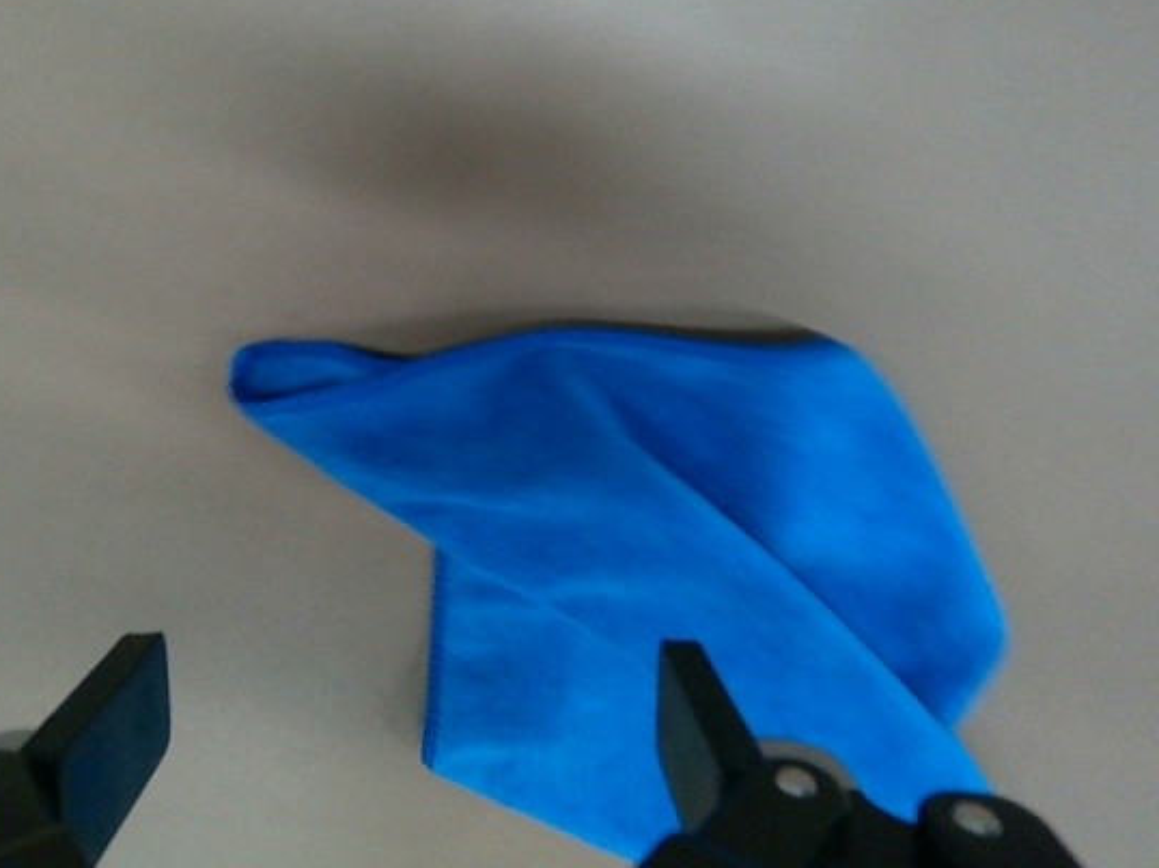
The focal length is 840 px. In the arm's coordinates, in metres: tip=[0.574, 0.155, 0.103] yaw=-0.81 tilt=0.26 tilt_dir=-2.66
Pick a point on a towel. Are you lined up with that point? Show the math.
Towel: pixel (640, 522)
Spot straight below the gripper: (457, 445)
Error right in the picture ≈ 0.056 m
Error up in the picture ≈ -0.026 m
Picture right, in the arm's axes = (cos(yaw), sin(yaw)) = (cos(-0.81), sin(-0.81)) = (0.689, -0.724)
Picture up, in the arm's axes = (-sin(yaw), cos(yaw)) = (0.724, 0.689)
Move = error right * picture right + error up * picture up = 0.056 * (0.689, -0.724) + (-0.026) * (0.724, 0.689) = (0.020, -0.058) m
Goal = tip + move = (0.574, 0.155) + (0.020, -0.058) = (0.594, 0.097) m
Distance to move = sqrt(0.020^2 + (-0.058)^2) = 0.061 m
Lined up (within 0.02 m)? 0.061 >= 0.02, so no
